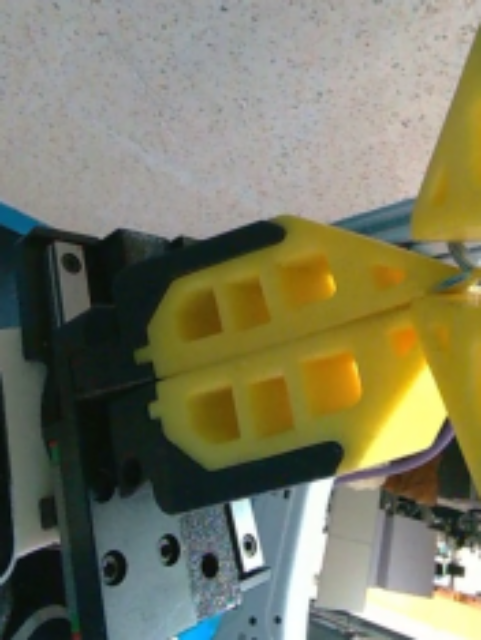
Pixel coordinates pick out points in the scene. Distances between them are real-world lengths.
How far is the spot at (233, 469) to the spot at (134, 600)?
3.9 centimetres

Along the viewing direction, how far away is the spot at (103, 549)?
11.6 centimetres

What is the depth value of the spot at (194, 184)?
45.0 centimetres

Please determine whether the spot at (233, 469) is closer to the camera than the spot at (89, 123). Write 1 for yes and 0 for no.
1

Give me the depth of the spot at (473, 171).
7.0 centimetres

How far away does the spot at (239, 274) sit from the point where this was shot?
11.0 centimetres

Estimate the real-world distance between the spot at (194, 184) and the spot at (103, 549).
36.9 centimetres

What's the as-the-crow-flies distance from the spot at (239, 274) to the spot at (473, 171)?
5.1 centimetres

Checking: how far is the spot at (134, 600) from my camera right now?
11.8 centimetres

